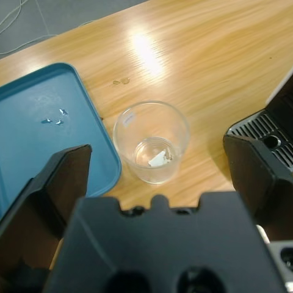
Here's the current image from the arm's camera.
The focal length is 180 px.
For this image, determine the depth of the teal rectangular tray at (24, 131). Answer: 282 millimeters
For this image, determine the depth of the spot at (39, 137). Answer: 275 millimeters
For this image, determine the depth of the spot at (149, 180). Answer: 220 millimeters
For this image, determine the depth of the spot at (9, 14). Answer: 1716 millimeters
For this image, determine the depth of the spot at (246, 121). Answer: 228 millimeters
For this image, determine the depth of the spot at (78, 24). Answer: 1555 millimeters
